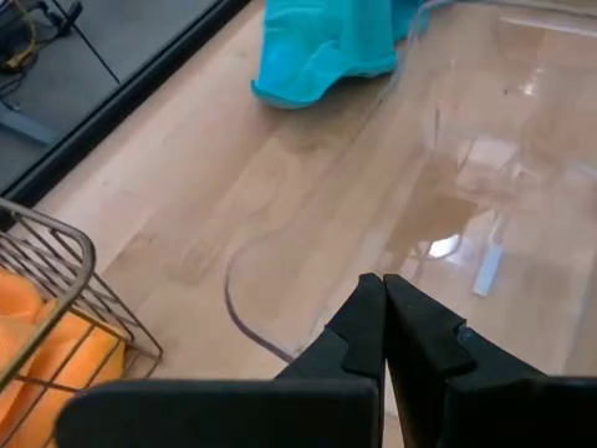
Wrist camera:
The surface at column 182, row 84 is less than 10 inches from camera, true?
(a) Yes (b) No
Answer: b
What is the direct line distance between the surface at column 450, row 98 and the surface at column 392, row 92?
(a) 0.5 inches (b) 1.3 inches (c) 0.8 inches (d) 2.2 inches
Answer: d
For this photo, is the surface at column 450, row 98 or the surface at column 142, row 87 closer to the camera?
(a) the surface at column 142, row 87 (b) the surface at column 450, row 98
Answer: b
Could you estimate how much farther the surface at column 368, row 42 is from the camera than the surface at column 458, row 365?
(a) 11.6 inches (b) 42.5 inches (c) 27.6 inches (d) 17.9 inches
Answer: a
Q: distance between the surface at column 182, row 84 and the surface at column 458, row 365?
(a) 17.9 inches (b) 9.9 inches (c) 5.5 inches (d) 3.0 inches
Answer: a
